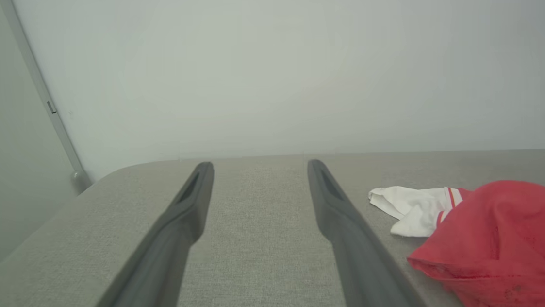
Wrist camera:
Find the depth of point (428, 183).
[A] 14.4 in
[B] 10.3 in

A

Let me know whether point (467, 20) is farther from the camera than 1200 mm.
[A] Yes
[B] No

B

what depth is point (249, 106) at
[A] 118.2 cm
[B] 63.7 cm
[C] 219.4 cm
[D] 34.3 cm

B

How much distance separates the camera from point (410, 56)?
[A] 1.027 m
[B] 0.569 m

B

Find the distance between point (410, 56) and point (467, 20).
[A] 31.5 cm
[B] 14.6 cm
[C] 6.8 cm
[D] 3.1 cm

B

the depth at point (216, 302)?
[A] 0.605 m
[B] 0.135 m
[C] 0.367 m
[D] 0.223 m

D

